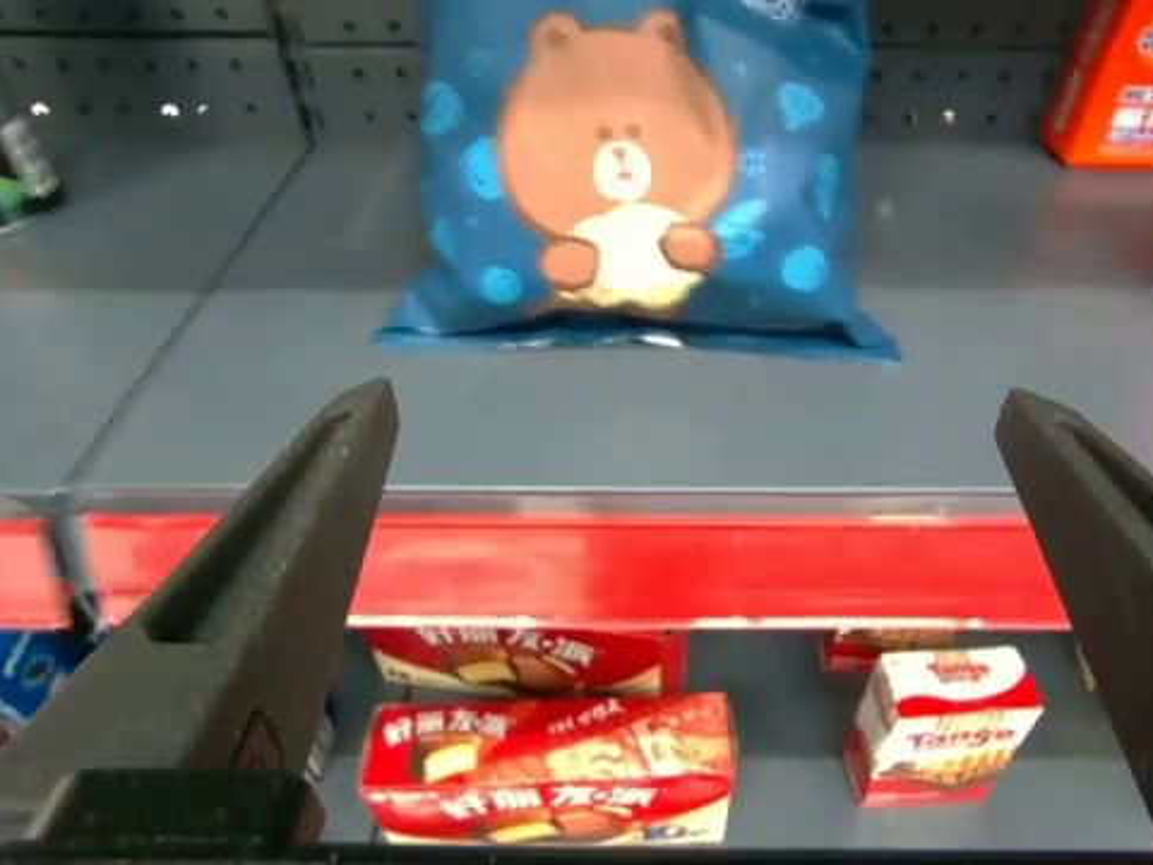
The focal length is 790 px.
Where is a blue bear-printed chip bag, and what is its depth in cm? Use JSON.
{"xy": [642, 121], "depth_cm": 27.2}
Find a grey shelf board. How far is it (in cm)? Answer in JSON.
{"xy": [1012, 260], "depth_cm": 37.9}
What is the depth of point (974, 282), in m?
0.364
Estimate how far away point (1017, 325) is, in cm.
33.8
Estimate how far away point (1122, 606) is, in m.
0.090
